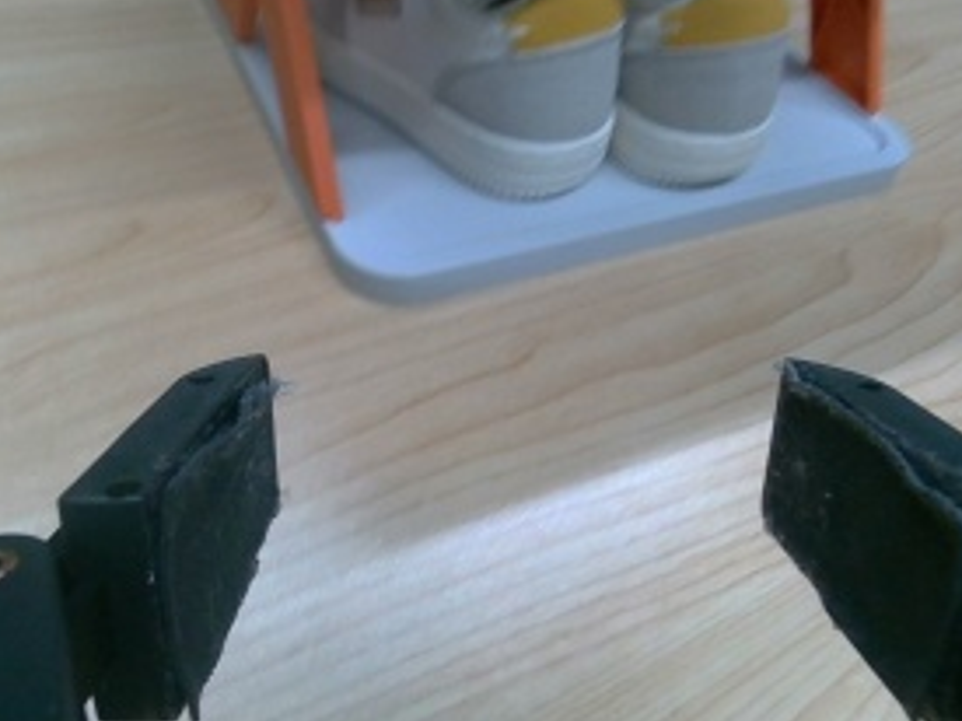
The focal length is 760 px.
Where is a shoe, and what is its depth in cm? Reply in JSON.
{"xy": [708, 5], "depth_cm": 22.8}
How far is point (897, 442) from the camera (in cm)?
7.4
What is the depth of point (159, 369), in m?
0.21
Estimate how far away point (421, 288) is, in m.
0.23
